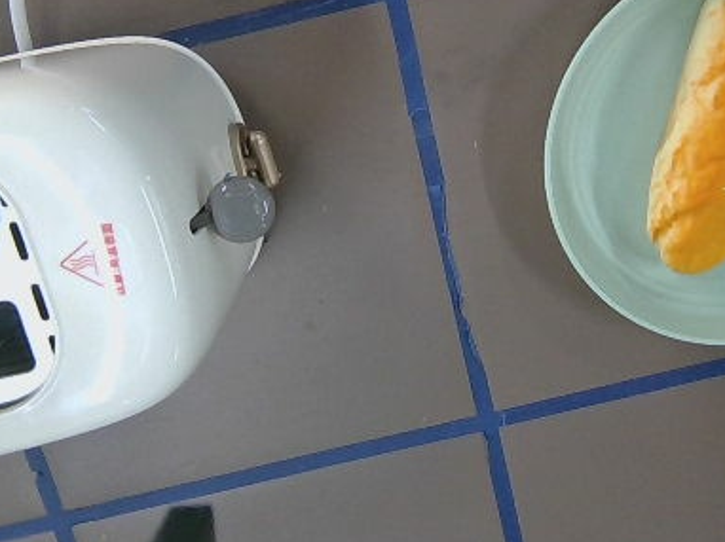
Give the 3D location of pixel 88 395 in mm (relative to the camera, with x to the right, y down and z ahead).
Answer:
(-94, 42, 313)

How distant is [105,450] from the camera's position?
50.3 cm

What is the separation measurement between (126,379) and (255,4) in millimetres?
203

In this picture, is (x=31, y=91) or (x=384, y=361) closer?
(x=31, y=91)

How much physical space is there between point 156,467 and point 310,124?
0.21 m

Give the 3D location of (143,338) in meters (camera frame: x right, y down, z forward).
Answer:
(-0.074, 0.022, 0.304)

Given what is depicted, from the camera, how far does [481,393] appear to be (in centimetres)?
48.9

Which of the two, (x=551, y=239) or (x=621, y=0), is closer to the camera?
(x=621, y=0)

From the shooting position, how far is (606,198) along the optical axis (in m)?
0.45

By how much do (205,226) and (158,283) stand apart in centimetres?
2.9

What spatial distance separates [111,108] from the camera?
29.7 cm

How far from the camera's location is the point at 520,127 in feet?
1.45

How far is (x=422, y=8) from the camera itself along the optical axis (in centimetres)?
42.2

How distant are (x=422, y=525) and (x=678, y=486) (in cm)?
14.9

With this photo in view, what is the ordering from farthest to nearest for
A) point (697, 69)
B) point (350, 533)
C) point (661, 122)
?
point (350, 533) → point (661, 122) → point (697, 69)

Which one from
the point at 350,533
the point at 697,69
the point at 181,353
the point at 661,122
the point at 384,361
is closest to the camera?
the point at 181,353

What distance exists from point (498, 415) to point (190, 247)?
0.24 m

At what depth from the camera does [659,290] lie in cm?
45.9

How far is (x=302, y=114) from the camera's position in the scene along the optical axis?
440 mm

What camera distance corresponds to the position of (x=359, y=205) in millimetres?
455

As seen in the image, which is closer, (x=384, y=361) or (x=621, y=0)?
(x=621, y=0)

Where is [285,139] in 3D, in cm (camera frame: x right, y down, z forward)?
(-3.9, -6.7, 44.4)

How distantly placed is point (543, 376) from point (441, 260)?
3.50 inches
